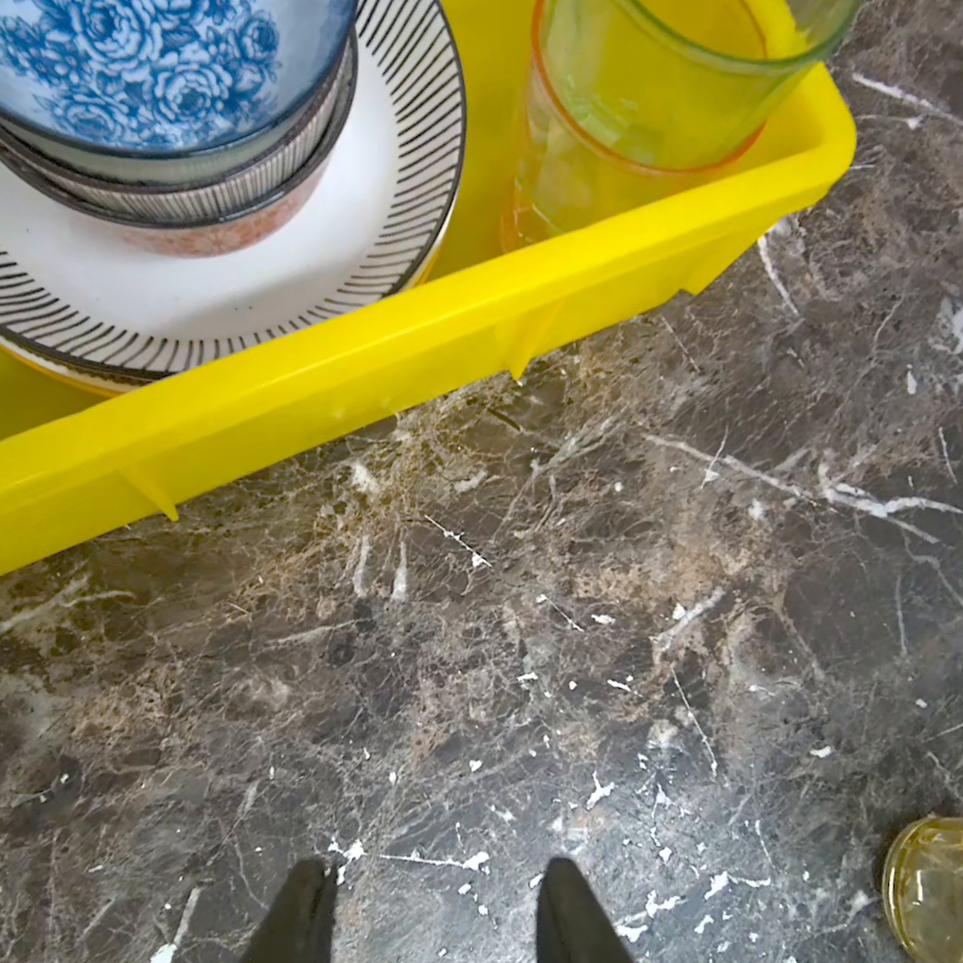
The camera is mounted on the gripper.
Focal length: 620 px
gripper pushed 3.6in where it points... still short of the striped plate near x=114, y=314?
Yes

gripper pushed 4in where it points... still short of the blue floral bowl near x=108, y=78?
Yes

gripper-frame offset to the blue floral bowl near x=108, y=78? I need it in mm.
Shift 98mm to the left, 123mm up and 171mm forward.

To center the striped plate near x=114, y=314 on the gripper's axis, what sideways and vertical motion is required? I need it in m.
The sideways and vertical offset from the gripper's axis to the striped plate near x=114, y=314 is 0.110m to the left and 0.059m up.

